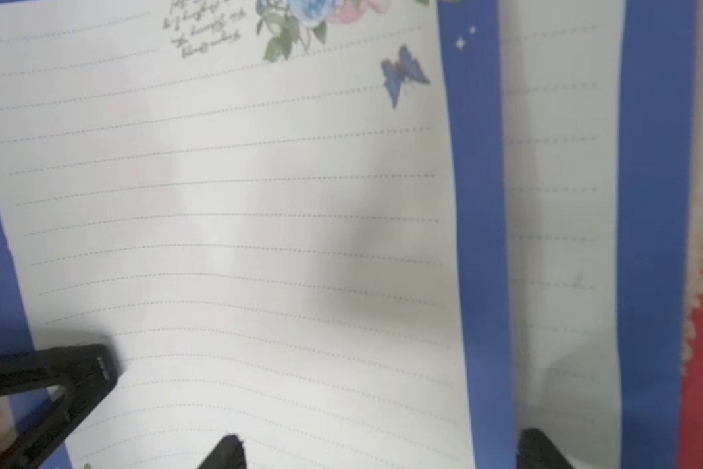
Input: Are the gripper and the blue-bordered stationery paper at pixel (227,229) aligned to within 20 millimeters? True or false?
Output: false
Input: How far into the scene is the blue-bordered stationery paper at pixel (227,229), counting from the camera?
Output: roughly 124 millimeters
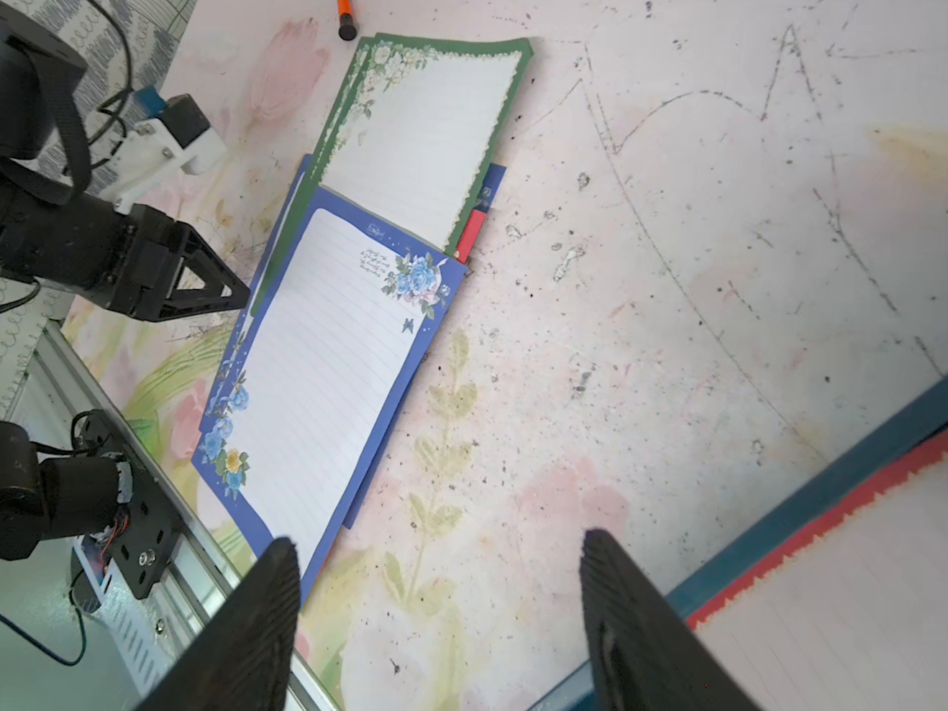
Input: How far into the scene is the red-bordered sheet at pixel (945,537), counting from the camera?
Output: roughly 176 millimeters
